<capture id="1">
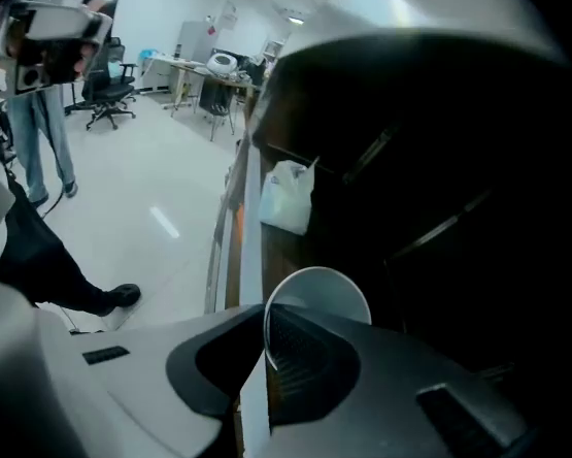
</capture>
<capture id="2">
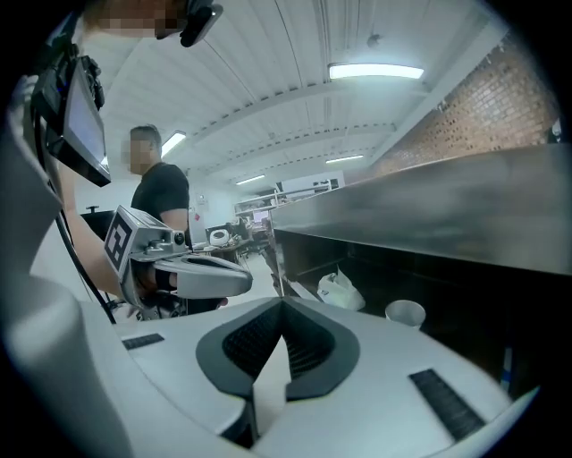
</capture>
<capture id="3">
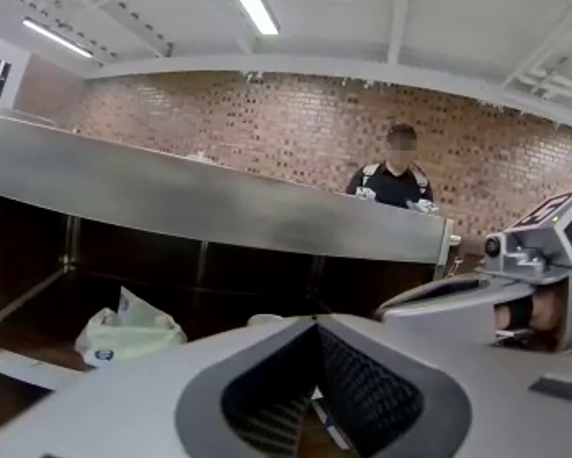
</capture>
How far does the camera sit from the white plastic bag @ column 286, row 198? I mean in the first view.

roughly 24.2 centimetres

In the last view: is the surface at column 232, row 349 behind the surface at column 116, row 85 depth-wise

nope

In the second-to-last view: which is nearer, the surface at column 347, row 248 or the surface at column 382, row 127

the surface at column 347, row 248

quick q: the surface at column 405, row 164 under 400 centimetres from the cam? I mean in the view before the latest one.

yep

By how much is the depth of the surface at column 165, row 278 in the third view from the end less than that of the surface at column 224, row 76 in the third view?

174.9 centimetres

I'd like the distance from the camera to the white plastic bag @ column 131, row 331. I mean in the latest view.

roughly 30.8 centimetres

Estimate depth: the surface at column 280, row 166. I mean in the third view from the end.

roughly 29.0 centimetres

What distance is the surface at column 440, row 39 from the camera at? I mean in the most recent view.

roughly 156.1 centimetres

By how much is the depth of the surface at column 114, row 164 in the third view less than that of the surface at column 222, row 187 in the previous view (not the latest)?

356.8 centimetres

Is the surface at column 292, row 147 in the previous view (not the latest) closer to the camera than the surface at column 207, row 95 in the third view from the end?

nope

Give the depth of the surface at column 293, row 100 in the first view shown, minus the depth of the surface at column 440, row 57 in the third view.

-146.2 centimetres

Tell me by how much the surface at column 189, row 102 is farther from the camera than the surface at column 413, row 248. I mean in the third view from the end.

roughly 147.6 centimetres

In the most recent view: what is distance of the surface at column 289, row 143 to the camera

roughly 228.8 centimetres

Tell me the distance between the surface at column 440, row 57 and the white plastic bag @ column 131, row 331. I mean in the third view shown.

roughly 291.8 centimetres

